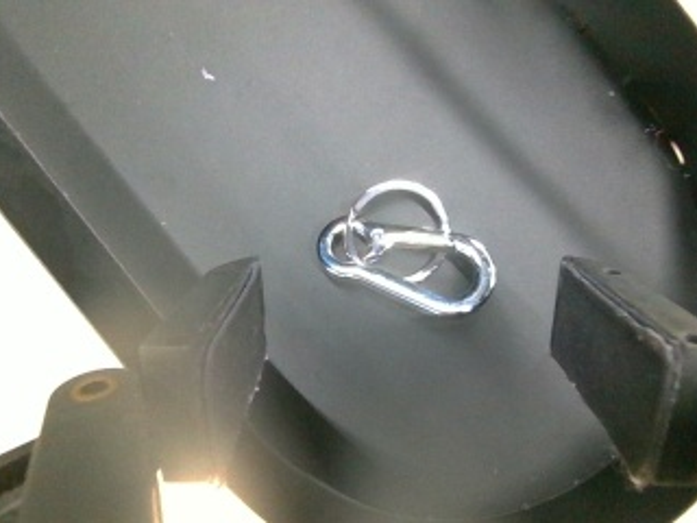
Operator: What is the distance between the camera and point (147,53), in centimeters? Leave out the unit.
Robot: 14.2
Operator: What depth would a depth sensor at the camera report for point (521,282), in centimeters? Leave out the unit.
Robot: 13.7
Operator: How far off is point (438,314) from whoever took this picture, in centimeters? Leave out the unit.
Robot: 13.8
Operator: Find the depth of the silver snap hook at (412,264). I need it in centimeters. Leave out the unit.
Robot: 13.8
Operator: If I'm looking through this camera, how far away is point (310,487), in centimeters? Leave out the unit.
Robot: 13.7
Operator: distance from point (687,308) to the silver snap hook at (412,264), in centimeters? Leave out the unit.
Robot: 8.1
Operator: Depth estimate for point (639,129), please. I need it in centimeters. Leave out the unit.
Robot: 13.4
